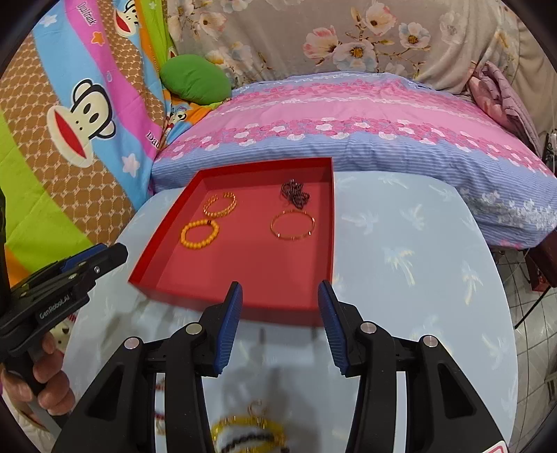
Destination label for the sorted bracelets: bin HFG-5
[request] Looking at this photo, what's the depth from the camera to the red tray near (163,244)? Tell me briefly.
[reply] About 28.7 cm.
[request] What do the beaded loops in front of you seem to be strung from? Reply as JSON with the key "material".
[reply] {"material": "beads"}
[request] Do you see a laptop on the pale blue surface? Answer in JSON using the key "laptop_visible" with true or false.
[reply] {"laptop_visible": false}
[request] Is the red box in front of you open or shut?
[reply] Open at the top
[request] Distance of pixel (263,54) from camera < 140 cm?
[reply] Yes.
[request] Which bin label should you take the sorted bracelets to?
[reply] Bin HFG-5
